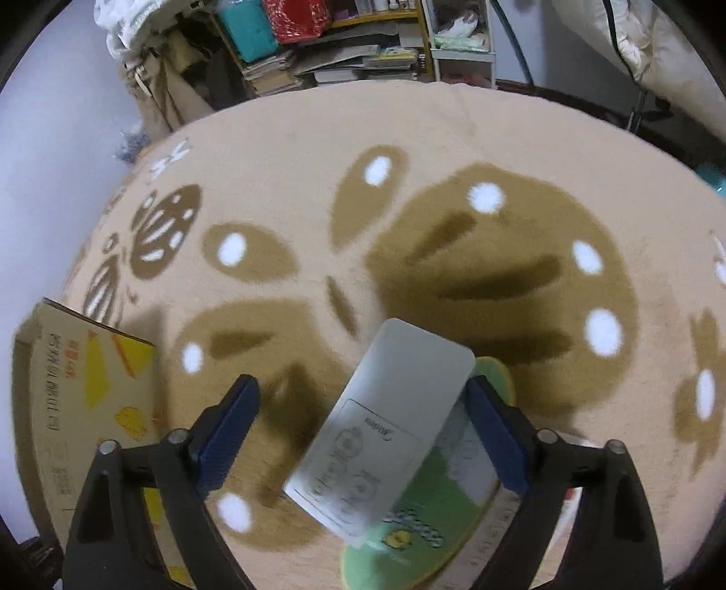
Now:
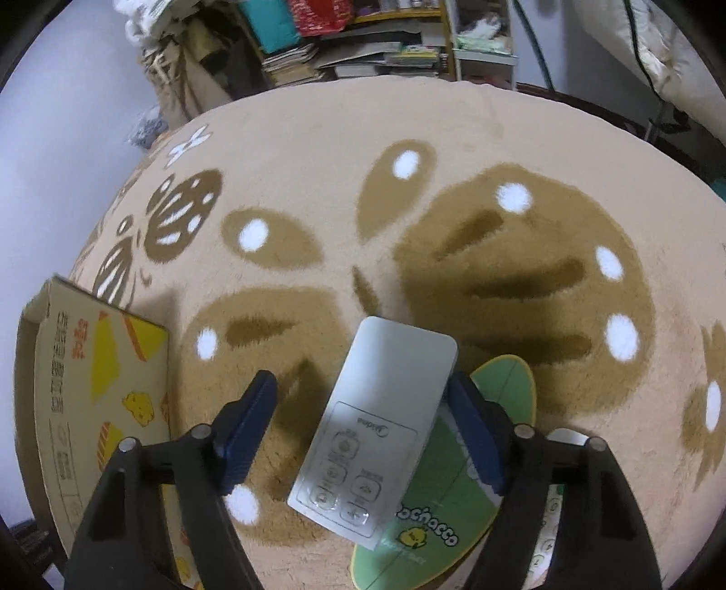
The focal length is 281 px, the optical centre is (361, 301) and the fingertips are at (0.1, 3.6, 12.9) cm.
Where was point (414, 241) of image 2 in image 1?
[386, 248]
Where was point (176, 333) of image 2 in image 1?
[163, 349]
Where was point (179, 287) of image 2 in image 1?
[164, 303]
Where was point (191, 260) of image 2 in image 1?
[174, 276]
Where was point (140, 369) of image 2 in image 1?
[130, 386]
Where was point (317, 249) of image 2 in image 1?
[292, 261]
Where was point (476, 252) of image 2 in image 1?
[448, 254]
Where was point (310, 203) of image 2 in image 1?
[285, 214]
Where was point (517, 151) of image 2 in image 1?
[490, 150]
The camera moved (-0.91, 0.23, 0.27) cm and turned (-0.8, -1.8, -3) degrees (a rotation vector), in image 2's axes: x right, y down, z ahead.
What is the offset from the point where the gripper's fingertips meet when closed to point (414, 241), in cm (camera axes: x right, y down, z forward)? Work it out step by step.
Same point in image 1: (386, 248)
Lens distortion: too large to triangulate
Depth by eye: about 15.5 cm
Right of the camera = (x - centre x) * depth / focal length = (414 - 361) * 15.5 / 281 = 2.9 cm
Down from the camera = (y - centre y) * depth / focal length = (241 - 301) * 15.5 / 281 = -3.3 cm
From the fingertips = (right, down, depth) - fingertips = (2.9, -3.3, 15.5) - (0.1, 3.6, 12.9) = (2.8, -6.9, 2.6) cm
Between the fingers? no
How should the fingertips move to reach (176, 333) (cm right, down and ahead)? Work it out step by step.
Same point in image 1: (163, 349)
Lens distortion: too large to triangulate
Depth by eye: about 17.6 cm
Right of the camera: about -13.8 cm
Down from the camera: about 2.4 cm
From the fingertips = (right, down, depth) - fingertips = (-13.8, 2.4, 17.6) - (0.1, 3.6, 12.9) = (-13.9, -1.2, 4.7) cm
Between the fingers? no
